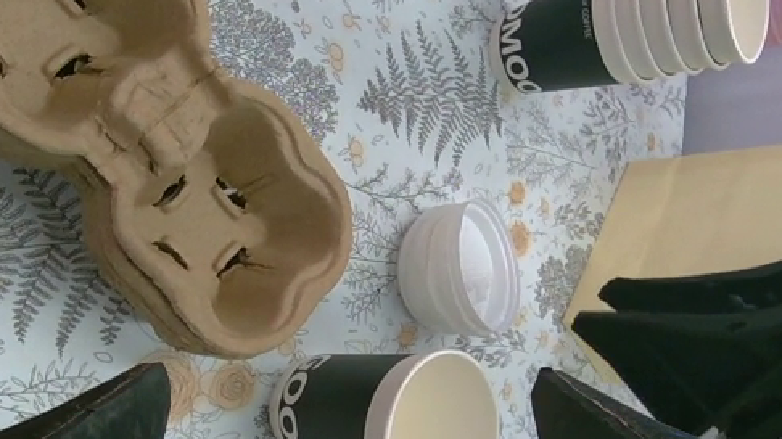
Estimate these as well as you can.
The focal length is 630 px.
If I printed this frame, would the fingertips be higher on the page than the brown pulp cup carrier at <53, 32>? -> no
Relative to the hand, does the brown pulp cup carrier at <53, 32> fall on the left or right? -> left
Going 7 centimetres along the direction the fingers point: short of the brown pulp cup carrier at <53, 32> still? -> yes
